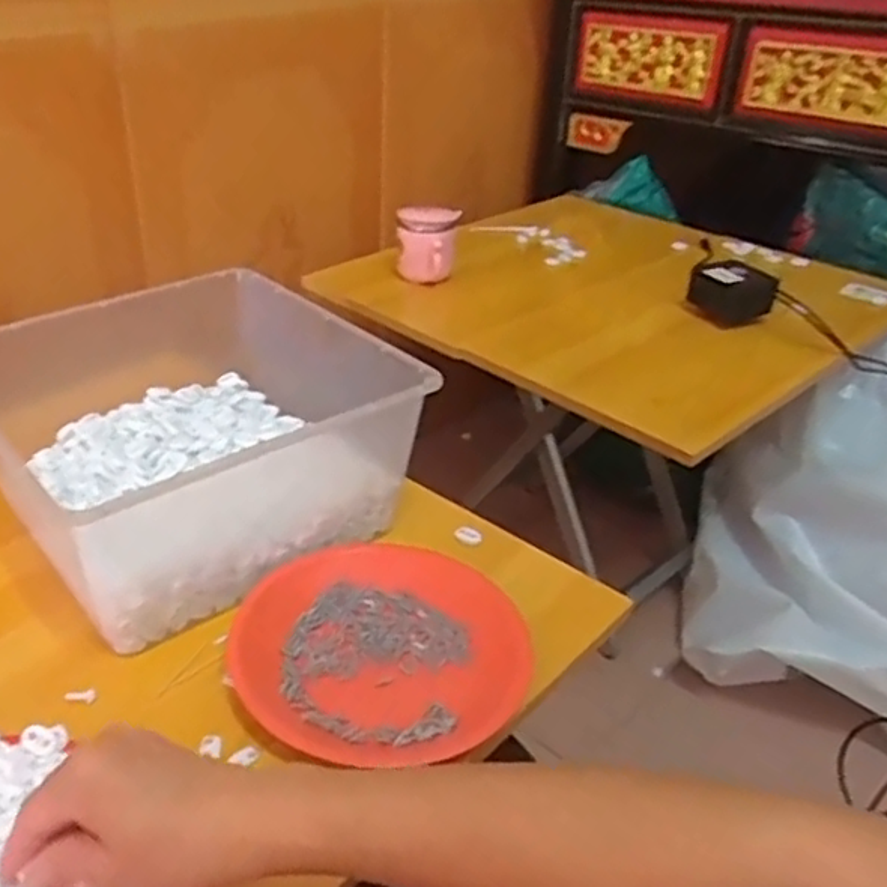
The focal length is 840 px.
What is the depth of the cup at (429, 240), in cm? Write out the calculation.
Edges: (429, 206), (429, 284)
Physical size: about 10.6 cm
Size in the image = 284 - 206 = 78 px
Distance from the camera = focal length * physical size / size in the image = 840 * 10.6 / 78 = 114.2 cm
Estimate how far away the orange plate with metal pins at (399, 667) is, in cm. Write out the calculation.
Edges: (224, 656), (535, 654)
Physical size: about 21.6 cm
Size in the image = sqrt((535 - 224)^2 + (656 - 654)^2) = 311 px
Distance from the camera = focal length * physical size / size in the image = 840 * 21.6 / 311 = 58.3 cm
